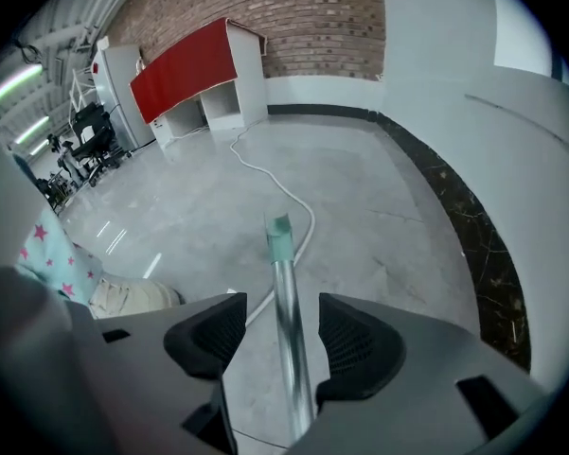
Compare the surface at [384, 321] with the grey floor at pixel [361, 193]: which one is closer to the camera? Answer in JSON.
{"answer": "surface at [384, 321]"}
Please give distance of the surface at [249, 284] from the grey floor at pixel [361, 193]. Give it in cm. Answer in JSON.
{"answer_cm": 31.5}
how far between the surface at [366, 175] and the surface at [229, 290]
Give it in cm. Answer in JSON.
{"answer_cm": 44.1}
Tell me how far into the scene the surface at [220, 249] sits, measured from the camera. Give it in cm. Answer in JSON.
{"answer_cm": 24.8}
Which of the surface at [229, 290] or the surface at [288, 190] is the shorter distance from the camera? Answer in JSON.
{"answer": "surface at [229, 290]"}
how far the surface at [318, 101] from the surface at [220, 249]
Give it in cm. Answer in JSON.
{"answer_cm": 140.3}
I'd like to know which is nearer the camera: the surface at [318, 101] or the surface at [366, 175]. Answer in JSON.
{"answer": "surface at [366, 175]"}
